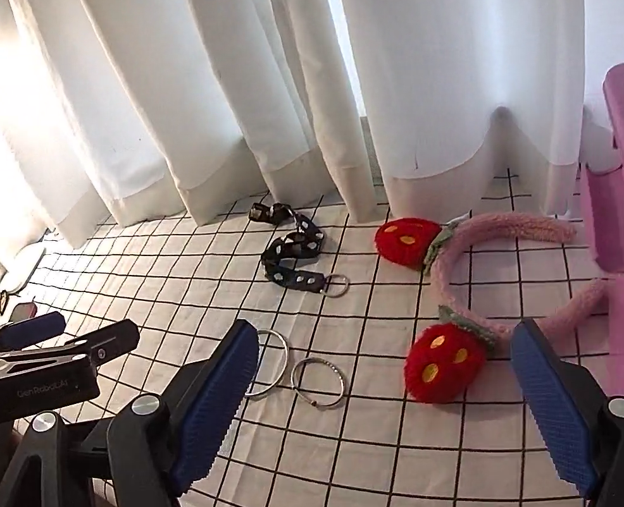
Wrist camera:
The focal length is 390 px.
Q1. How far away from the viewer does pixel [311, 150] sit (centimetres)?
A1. 44.5

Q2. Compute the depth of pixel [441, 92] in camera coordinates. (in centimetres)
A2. 28.9

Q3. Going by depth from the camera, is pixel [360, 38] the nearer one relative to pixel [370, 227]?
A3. Yes

